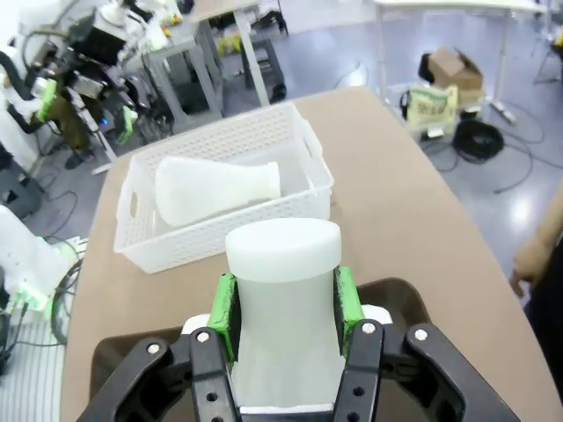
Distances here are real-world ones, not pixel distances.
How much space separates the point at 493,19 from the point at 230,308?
529.9 cm

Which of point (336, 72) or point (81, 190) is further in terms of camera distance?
point (336, 72)

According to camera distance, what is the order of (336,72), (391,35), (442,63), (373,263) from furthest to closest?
1. (391,35)
2. (336,72)
3. (442,63)
4. (373,263)

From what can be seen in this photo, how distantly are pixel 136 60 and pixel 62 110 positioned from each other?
33.12 inches

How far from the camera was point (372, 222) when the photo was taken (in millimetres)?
406

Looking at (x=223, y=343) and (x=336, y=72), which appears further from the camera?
(x=336, y=72)

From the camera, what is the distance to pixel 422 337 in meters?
0.097

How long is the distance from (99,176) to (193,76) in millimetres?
1116

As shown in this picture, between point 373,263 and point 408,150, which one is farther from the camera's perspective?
point 408,150

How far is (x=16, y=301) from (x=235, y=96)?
241.3 cm

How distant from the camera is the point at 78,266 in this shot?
2.105 feet

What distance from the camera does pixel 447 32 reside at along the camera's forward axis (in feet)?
9.696

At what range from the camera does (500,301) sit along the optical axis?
0.972ft

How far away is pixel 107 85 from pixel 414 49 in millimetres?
3218

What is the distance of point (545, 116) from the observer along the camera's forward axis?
1734mm

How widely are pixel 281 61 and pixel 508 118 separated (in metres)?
2.168

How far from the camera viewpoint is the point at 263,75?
8.547 ft

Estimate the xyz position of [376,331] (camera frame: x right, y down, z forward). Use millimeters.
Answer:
(32, 39, 102)

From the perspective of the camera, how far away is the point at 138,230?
425mm

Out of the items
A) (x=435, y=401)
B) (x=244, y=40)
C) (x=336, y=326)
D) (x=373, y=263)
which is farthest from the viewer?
(x=244, y=40)

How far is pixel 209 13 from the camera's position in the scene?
1.546m

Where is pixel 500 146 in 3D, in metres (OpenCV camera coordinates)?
(1.320, -0.436, 1.589)

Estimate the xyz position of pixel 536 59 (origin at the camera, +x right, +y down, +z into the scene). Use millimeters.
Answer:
(2711, -1699, 2302)
